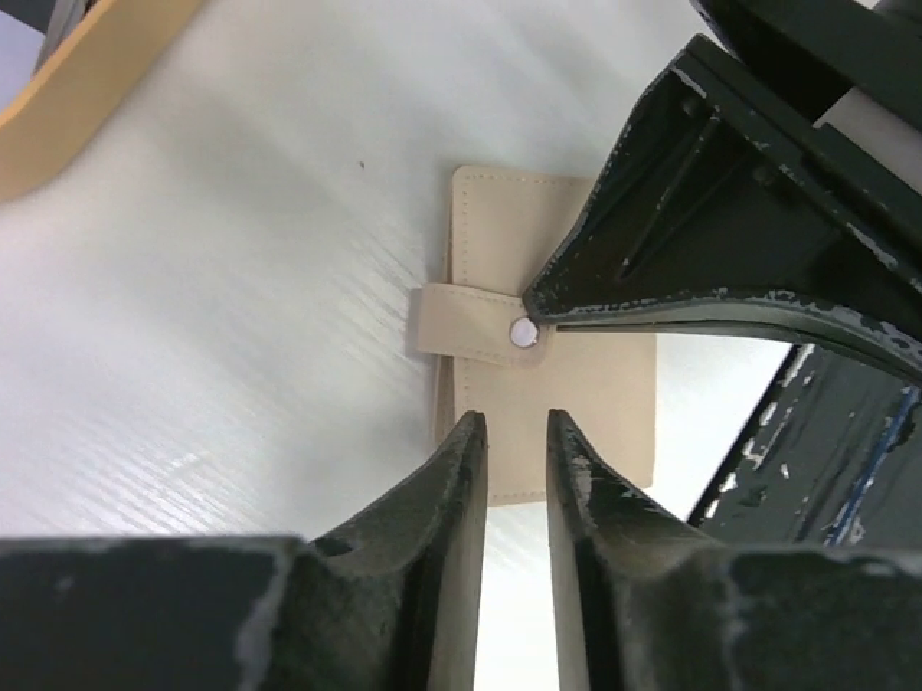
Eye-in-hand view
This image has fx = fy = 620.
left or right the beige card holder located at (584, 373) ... right
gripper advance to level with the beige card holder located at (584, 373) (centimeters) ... 4.3
